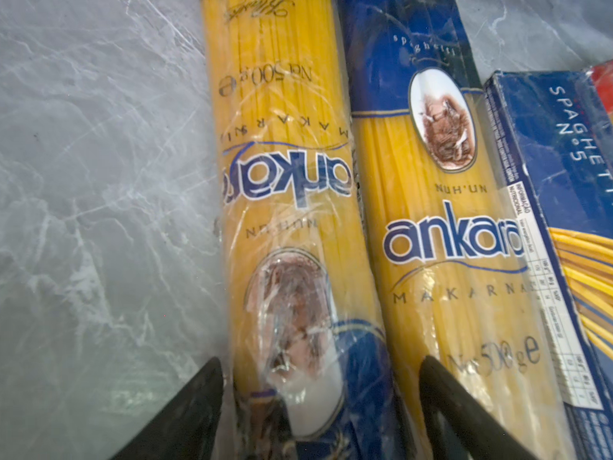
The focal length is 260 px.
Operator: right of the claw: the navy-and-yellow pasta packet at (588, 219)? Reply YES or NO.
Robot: YES
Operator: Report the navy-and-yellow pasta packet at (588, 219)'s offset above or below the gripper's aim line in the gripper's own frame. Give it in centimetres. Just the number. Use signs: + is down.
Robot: -3.7
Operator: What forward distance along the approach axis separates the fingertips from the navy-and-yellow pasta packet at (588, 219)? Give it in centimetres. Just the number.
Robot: 4.4
